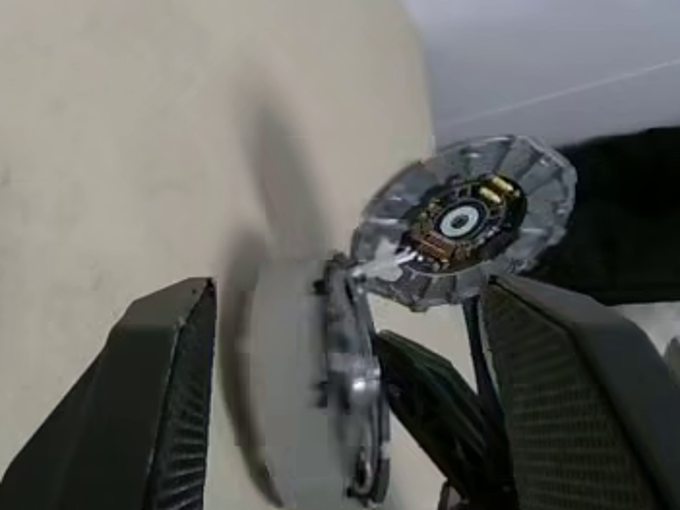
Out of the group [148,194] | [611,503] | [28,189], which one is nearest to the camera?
[611,503]

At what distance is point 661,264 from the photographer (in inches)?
35.05

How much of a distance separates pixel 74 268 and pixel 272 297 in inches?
3.37

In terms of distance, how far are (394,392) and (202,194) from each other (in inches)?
4.30

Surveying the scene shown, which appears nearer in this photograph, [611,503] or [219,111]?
[611,503]

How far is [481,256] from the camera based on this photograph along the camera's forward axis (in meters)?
0.29

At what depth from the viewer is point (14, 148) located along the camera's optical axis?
166 mm

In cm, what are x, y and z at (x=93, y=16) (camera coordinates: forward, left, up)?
(21.4, 7.2, 7.0)

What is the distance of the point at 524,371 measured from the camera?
3.73 inches

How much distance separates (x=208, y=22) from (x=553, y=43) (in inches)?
26.86

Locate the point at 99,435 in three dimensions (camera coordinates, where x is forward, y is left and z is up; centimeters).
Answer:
(6.7, 2.2, -1.6)

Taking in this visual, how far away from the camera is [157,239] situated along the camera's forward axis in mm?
218

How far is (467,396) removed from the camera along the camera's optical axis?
0.979 ft

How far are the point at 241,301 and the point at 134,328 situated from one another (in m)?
0.18

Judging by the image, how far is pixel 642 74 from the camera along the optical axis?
0.94 m

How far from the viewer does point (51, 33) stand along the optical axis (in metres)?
0.19

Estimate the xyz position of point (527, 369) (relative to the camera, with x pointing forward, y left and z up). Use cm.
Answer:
(9.3, -2.2, -1.4)

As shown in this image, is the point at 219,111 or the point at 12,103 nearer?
the point at 12,103

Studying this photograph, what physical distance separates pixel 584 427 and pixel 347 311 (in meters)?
0.18

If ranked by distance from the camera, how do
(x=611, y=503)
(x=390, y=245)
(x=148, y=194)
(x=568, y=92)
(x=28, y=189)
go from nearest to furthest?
(x=611, y=503) → (x=28, y=189) → (x=148, y=194) → (x=390, y=245) → (x=568, y=92)

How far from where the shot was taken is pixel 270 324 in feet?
0.80

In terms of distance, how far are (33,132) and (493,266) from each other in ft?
0.58
